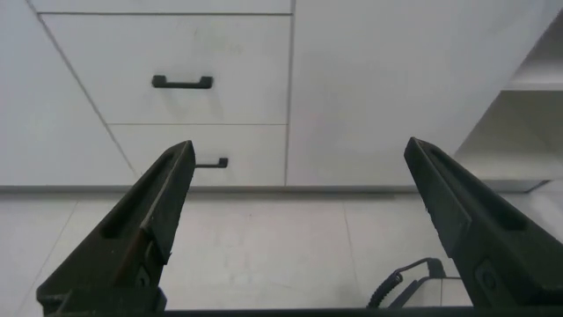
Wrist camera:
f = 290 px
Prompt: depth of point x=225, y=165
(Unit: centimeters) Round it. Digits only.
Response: 67

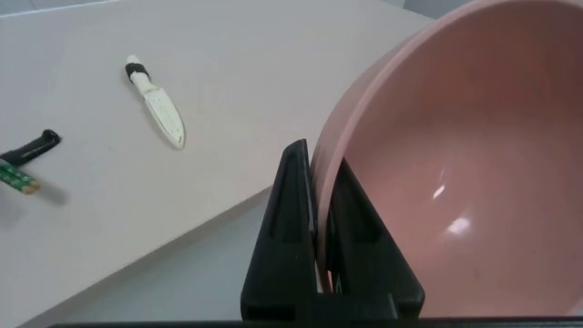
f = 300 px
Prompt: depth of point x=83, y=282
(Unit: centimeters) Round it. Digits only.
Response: 19

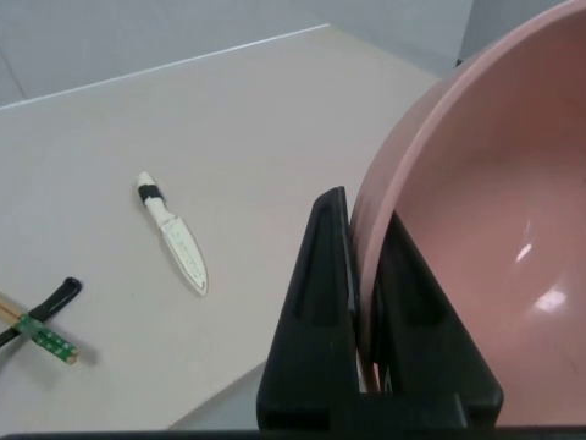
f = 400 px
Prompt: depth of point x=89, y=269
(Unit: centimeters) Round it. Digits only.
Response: 42

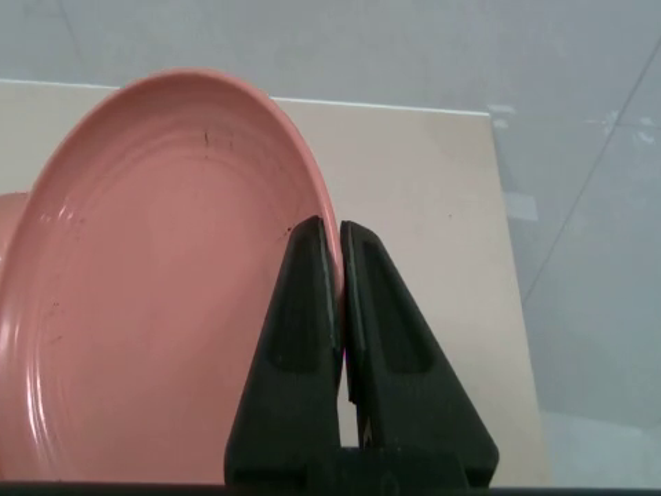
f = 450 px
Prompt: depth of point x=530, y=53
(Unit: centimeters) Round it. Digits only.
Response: 60

